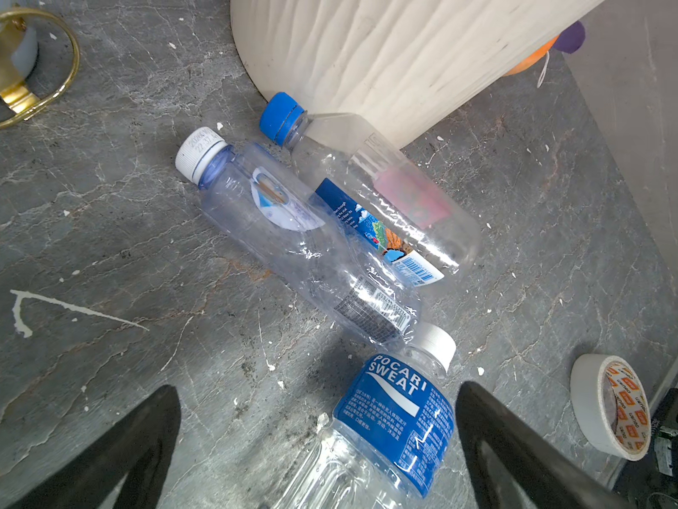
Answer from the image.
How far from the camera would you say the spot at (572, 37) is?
32.4 centimeters
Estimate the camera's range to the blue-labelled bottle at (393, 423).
16.2 centimeters
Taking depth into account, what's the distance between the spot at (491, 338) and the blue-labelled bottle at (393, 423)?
17.6 centimeters
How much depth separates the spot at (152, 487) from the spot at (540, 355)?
23.4 centimeters
